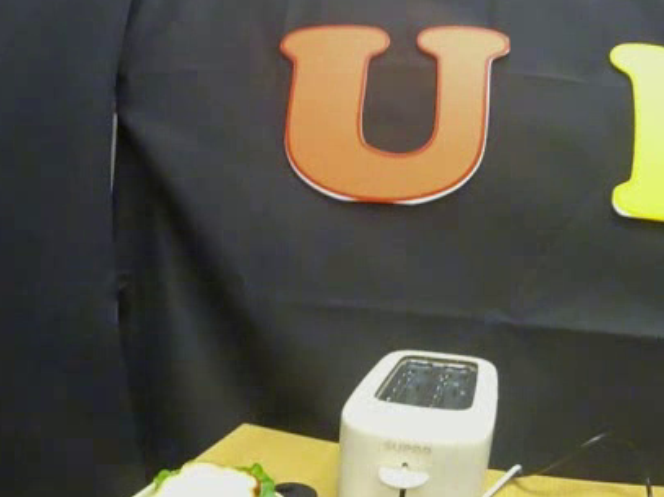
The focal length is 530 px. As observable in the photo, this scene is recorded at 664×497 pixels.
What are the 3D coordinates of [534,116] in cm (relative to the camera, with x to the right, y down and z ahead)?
(26.4, -21.0, 64.5)

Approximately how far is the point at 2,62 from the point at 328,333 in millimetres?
640

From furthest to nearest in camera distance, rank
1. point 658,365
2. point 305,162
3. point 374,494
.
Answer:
1. point 305,162
2. point 658,365
3. point 374,494

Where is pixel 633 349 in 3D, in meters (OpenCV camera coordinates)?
(0.393, 0.138, 0.586)

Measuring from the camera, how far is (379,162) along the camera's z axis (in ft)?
2.291

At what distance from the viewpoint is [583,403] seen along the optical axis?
599 millimetres

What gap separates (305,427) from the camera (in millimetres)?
712

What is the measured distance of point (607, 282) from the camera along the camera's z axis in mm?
605

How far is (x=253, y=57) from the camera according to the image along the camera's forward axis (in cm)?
74.3

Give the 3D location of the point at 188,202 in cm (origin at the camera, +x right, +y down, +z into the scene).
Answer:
(-20.7, -7.9, 73.6)

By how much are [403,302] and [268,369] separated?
0.745 ft

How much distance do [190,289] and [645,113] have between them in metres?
0.707

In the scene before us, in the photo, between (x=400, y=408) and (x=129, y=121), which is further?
(x=129, y=121)

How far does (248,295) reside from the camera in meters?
0.731

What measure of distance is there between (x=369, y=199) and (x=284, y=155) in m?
0.141

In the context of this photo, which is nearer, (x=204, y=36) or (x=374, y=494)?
(x=374, y=494)

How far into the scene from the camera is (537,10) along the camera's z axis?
2.116 ft

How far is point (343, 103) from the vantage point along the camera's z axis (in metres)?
0.711

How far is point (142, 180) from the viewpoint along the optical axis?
75.1 cm

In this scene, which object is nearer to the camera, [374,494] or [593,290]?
[374,494]

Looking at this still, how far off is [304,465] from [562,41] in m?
0.722

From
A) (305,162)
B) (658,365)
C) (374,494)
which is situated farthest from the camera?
(305,162)

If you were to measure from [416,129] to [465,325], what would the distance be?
0.307 m
